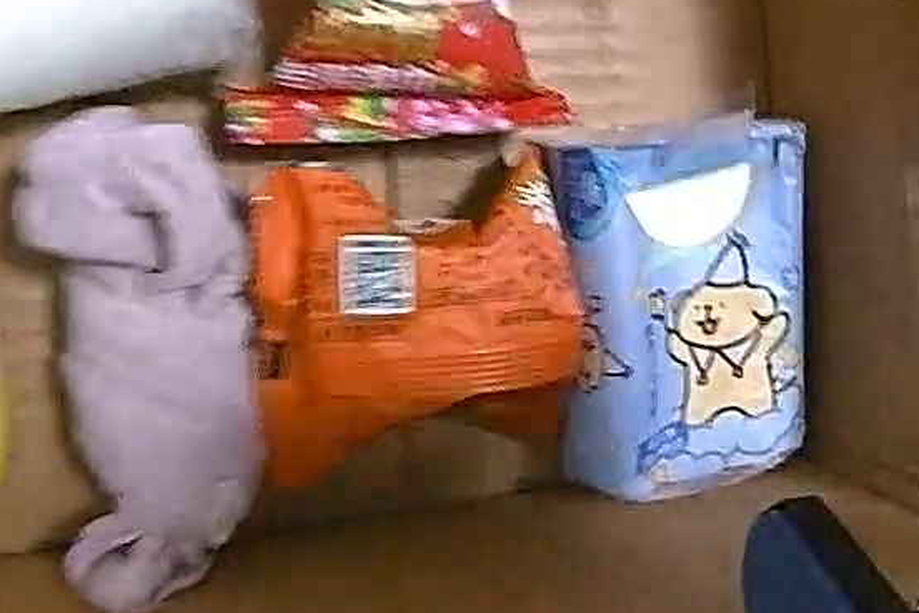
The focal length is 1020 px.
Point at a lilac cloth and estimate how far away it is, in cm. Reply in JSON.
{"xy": [150, 338], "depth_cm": 21.6}
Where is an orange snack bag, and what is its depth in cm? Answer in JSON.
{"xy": [403, 317], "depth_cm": 21.0}
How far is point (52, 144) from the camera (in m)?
0.21
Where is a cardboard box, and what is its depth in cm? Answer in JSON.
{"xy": [886, 5], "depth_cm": 22.5}
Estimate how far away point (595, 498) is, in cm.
25.6
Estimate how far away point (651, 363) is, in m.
0.24
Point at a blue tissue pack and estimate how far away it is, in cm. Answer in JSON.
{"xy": [691, 307], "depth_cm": 25.0}
